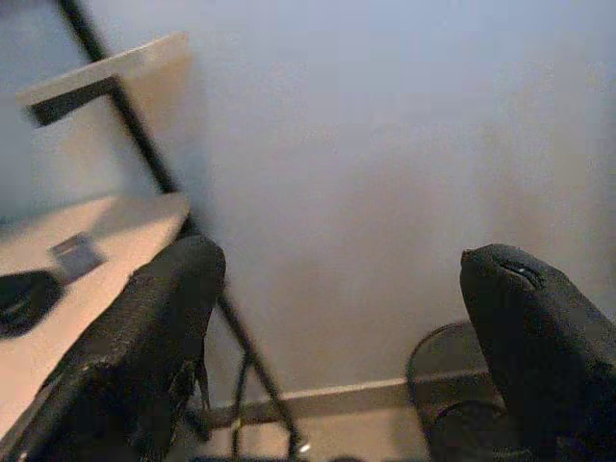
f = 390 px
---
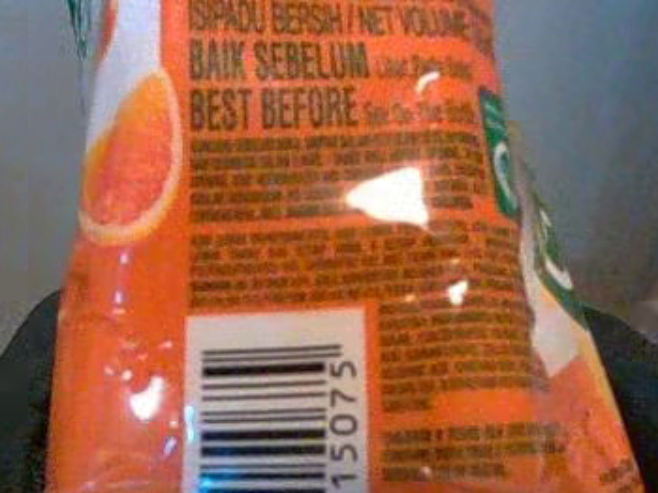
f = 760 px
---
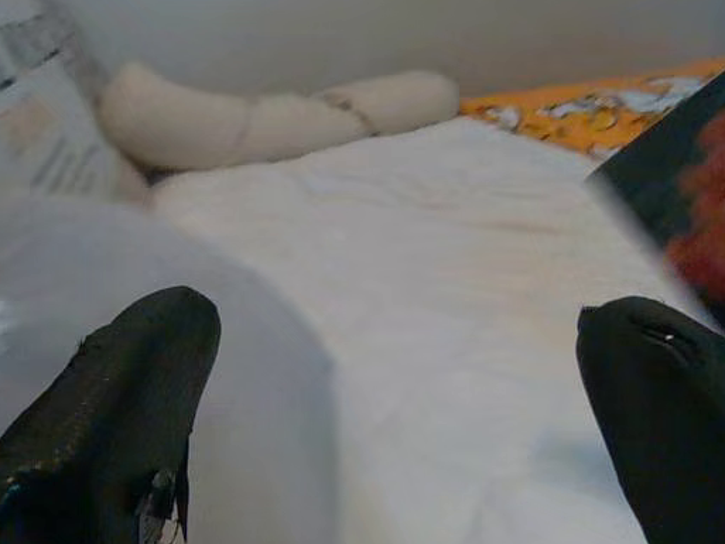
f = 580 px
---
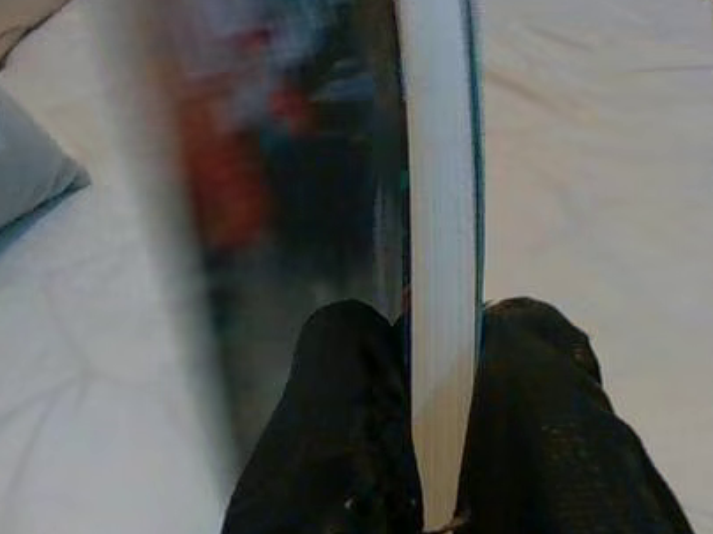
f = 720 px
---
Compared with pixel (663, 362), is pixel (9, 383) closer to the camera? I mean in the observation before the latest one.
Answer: No.
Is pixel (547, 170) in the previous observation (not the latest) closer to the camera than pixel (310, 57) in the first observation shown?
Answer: No.
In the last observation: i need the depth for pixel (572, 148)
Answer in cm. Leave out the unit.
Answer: 51.9
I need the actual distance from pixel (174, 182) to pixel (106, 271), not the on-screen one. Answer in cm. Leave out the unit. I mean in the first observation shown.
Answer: 21.9
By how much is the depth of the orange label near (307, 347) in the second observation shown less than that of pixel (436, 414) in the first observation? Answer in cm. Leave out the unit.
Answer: 82.0
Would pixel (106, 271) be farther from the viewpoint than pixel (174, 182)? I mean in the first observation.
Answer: No.
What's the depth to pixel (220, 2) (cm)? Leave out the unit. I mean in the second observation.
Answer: 6.2
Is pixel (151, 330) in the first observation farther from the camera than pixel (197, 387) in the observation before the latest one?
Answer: No.
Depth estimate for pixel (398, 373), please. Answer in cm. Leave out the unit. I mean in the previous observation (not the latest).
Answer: 48.9
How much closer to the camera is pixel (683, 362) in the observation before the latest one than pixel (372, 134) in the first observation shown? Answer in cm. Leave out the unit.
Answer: 51.0
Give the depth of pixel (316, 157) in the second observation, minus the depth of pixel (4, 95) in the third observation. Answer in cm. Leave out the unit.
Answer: -51.9
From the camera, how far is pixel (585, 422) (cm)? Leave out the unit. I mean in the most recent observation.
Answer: 6.5
